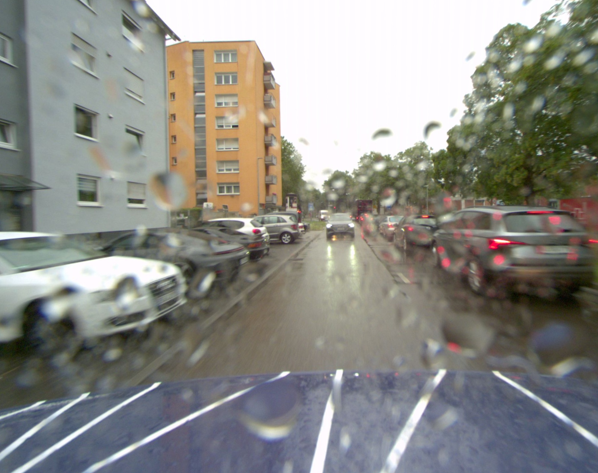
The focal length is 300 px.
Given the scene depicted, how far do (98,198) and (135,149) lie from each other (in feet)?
12.8

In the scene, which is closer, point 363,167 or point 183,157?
point 183,157

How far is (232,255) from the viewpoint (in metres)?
6.95

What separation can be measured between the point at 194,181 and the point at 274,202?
1033 cm

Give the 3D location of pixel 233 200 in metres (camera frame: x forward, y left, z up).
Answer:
(39.50, 7.86, 4.54)

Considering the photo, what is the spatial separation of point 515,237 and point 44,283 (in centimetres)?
653

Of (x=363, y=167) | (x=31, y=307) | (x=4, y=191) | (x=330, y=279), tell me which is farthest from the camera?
(x=363, y=167)

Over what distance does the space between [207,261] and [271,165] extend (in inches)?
1560

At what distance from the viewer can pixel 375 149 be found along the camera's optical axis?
67.8 meters

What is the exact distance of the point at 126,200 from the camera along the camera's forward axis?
15.9m

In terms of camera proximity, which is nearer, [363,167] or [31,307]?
[31,307]

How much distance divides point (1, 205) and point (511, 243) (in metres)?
14.2

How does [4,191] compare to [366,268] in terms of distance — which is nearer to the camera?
[366,268]

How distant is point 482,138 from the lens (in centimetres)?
1552

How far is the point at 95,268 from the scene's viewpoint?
4.89 meters

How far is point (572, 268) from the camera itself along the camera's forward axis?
4.07m

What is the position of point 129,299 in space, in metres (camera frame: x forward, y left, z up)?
(4.17, 2.05, -0.77)

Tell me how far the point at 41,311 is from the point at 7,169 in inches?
399

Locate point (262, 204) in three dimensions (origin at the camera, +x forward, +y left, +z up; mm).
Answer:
(41939, 4558, 4376)

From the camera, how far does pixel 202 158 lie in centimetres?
4199

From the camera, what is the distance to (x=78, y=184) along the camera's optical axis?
44.0 feet

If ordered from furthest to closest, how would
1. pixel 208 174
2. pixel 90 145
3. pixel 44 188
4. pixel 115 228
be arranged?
pixel 208 174 → pixel 115 228 → pixel 90 145 → pixel 44 188

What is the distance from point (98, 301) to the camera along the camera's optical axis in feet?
13.1
